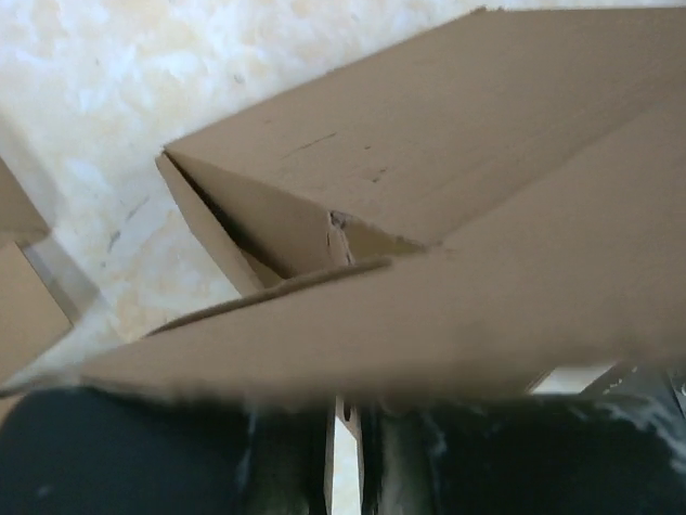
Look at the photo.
From the camera's viewpoint, the farther of the spot at (89,41) and the spot at (21,267) is the spot at (89,41).
In this image, the depth of the spot at (126,200) is roughly ten inches.
In this image, the depth of the spot at (155,236) is roughly ten inches.
From the look of it, the spot at (69,297) is nine inches from the camera.
The camera sees the spot at (29,167) at a depth of nine inches.
The spot at (137,335) lies at roughly ten inches from the camera.
